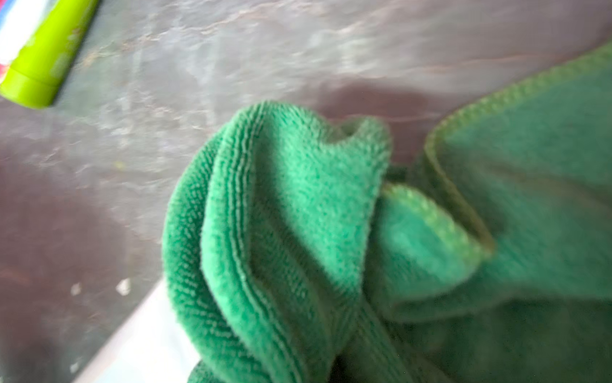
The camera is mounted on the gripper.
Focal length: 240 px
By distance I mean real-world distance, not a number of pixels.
[INFO] straight-line distance the spot at pixel (131, 103) to the spot at pixel (100, 267): 10.3 centimetres.
[INFO] straight-line distance the spot at pixel (140, 158) to the spot at pixel (143, 256): 5.7 centimetres.
[INFO] straight-line distance the spot at pixel (130, 153) to the spot at pixel (323, 62): 13.6 centimetres.
[INFO] the spot at pixel (81, 338) distance to camera: 15.2 centimetres.
[INFO] estimated depth of the spot at pixel (131, 103): 15.8 centimetres.
[INFO] the spot at pixel (130, 153) vs the spot at pixel (323, 62) nearer: The spot at pixel (323, 62).
